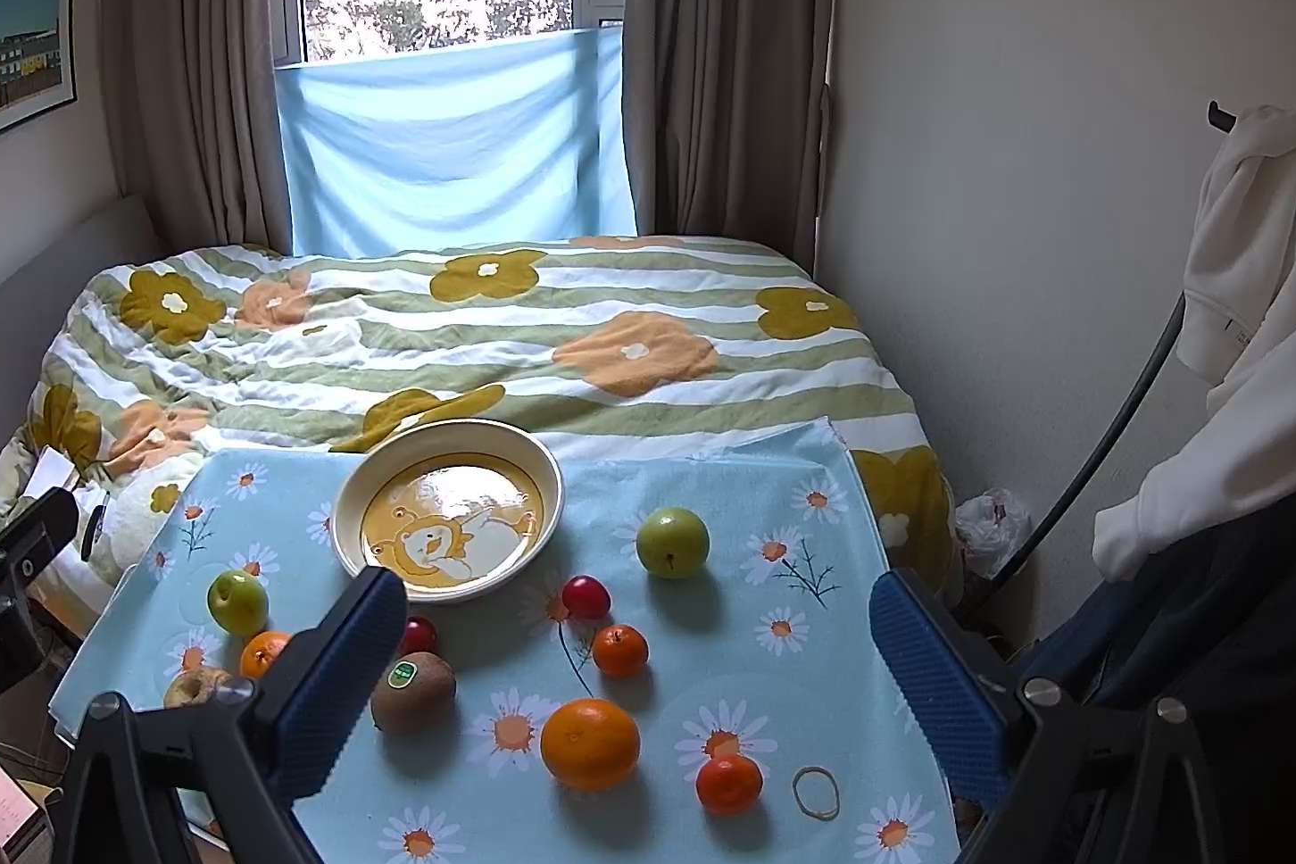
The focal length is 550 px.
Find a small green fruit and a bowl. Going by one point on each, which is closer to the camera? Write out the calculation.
Small green fruit: pixel (671, 541), depth ≈ 38.8 cm
Bowl: pixel (453, 504), depth ≈ 45.6 cm
Compare the depths: 38.8 < 45.6
Answer: small green fruit
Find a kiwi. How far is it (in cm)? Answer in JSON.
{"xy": [413, 693], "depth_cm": 29.2}
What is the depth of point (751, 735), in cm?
30.8
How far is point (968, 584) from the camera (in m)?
0.777
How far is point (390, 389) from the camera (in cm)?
91.4
